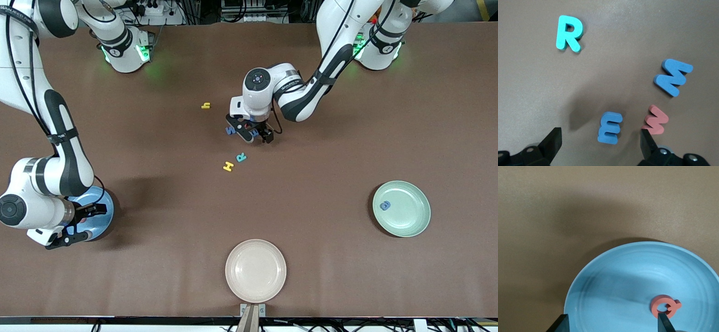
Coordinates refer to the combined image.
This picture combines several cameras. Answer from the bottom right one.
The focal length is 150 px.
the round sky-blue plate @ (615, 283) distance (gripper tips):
4.0 centimetres
